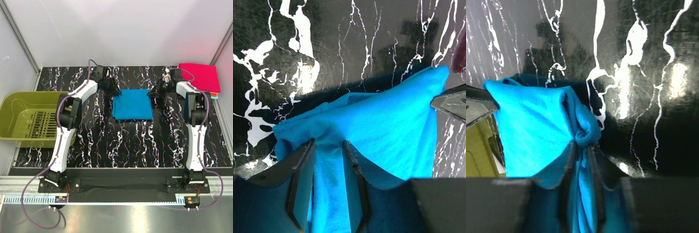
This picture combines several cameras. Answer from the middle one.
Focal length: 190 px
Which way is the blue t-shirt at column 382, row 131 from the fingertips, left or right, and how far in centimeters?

5.2 to the right

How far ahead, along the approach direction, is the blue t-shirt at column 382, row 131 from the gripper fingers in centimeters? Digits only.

2.6

